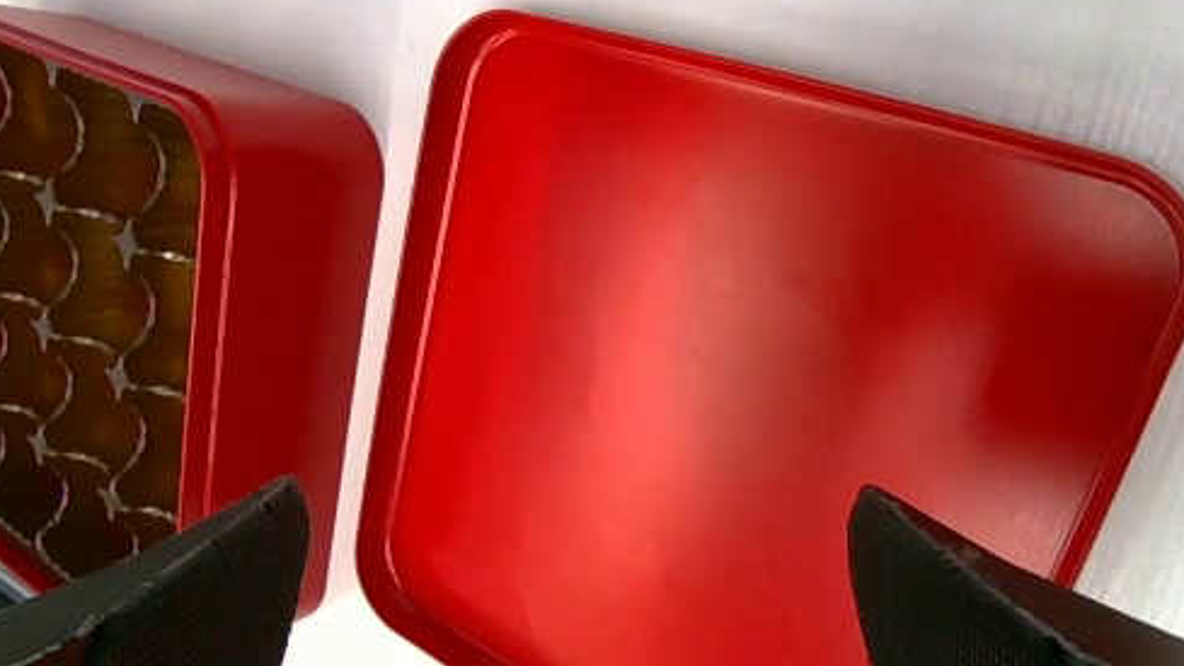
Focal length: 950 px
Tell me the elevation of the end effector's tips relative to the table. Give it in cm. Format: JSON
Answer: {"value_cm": 9.0}
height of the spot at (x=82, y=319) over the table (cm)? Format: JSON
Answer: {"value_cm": 4.2}
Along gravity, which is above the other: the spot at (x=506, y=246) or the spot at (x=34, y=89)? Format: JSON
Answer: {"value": "spot at (x=34, y=89)"}
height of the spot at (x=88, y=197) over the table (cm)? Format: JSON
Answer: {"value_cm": 4.1}
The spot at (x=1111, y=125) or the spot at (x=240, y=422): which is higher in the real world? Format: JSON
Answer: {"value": "spot at (x=240, y=422)"}
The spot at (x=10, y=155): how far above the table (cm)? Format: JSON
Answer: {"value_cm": 4.1}
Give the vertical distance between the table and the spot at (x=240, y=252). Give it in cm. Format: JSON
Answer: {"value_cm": 4.9}
